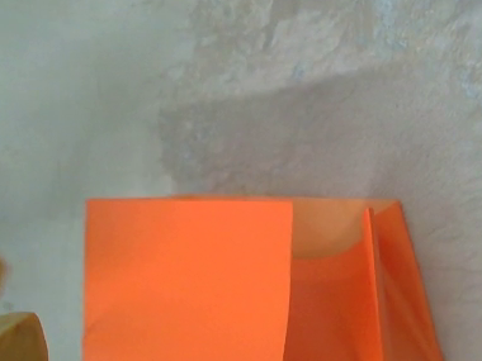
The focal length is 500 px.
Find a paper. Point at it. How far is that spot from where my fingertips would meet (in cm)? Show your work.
Where the fingertips would meet: pixel (293, 337), depth ≈ 9.4 cm
Paper: pixel (260, 328), depth ≈ 16.4 cm
Forward = object depth - fingertip depth = 16.4 - 9.4 = 7.0 cm
Right of the fingertips ≈ -1.0 cm
Down from the fingertips ≈ 2.2 cm
Total distance = sqrt(forward^2 + right^2 + down^2) = sqrt(7.0^2 + (-1.0)^2 + 2.2^2) = 7.4 cm
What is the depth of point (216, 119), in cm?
29.0
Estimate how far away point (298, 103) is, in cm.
25.5
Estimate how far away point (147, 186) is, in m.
0.32
